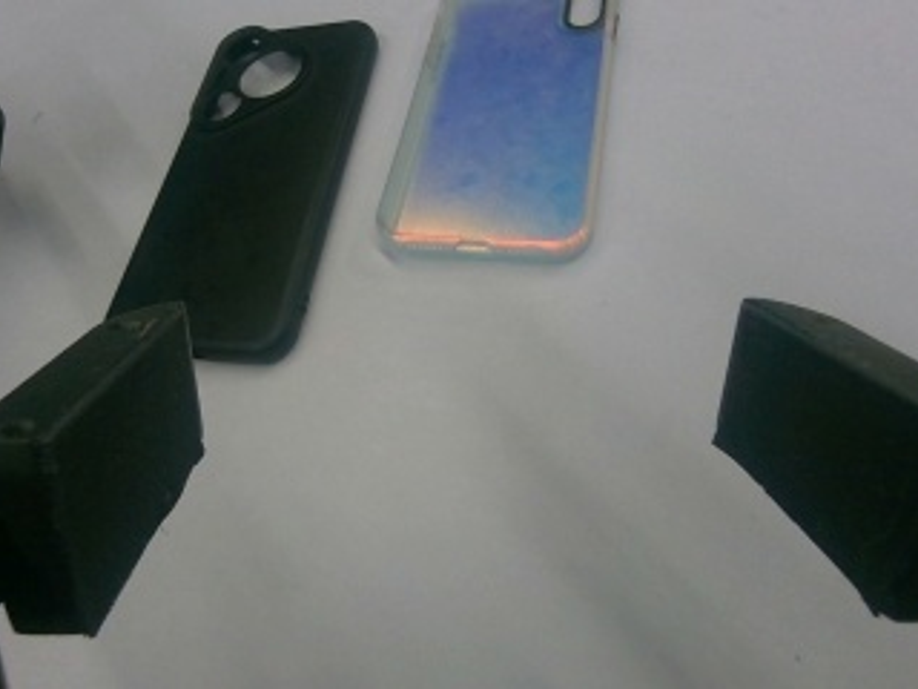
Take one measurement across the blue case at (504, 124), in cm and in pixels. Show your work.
True size ≈ 7.7 cm
Endpoints: (408, 116), (602, 134)
Size in the image = √((602 - 408)² + (134 - 116)²) = 195 px
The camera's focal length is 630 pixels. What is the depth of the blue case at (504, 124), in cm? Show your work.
Distance = focal length × true size / size in the image = 630 × 7.7 / 195 = 24.9 cm
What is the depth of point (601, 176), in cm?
21.6
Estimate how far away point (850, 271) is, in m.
0.18
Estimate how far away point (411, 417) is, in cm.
19.1
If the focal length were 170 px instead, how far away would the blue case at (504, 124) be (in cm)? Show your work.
Distance = focal length × true size / size in the image = 170 × 7.7 / 195 = 6.7 cm
